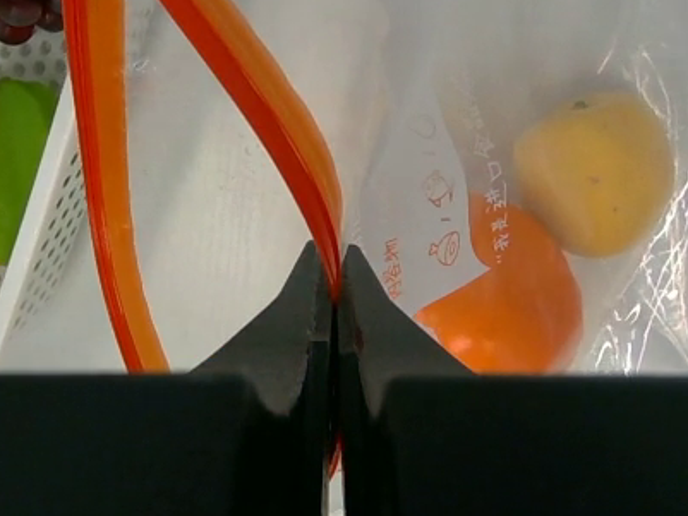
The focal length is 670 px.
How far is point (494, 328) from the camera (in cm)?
24.8
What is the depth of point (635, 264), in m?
0.298
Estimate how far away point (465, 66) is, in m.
0.303
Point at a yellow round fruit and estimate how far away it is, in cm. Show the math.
Pixel: (596, 162)
Endpoints: (542, 221), (658, 119)
Span in pixels = sqrt((658 - 542)^2 + (221 - 119)^2) = 154 px
Actual span: about 6.6 cm
Distance = focal length * actual span / span in pixels = 670 * 6.6 / 154 = 28.7 cm
